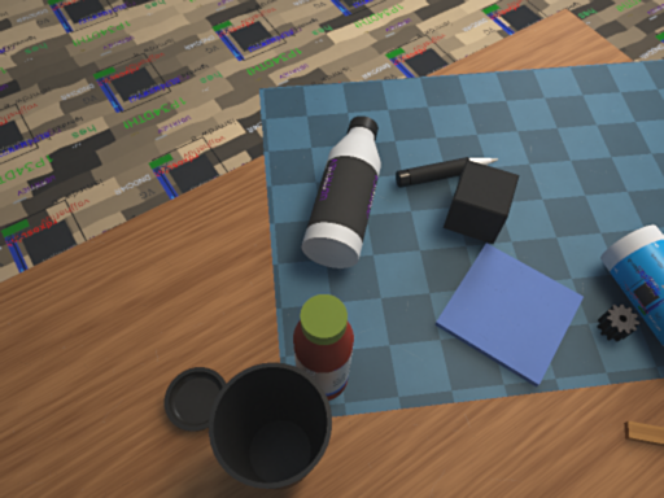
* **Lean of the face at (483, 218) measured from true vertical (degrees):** 0
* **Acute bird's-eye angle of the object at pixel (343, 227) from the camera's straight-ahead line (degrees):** 11
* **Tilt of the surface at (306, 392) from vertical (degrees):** 7
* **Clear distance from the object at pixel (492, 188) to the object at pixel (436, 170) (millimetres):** 11
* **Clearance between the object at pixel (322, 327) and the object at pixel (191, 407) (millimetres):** 56
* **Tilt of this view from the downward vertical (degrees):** 30
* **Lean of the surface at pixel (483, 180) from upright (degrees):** 90
